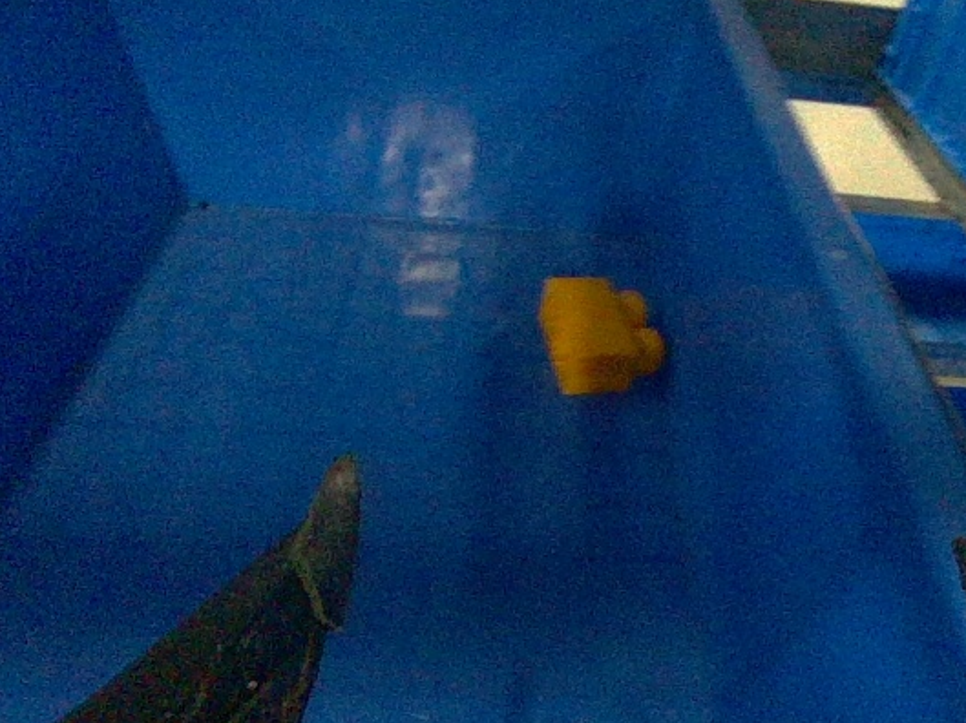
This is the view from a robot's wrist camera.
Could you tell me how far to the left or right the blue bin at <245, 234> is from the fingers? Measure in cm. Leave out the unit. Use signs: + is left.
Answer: +22.1
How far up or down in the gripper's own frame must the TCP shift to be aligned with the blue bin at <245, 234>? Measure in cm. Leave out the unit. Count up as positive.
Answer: -9.1
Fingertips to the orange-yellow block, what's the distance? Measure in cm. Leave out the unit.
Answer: 30.0
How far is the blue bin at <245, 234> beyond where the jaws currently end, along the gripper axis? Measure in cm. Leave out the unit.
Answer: 37.4
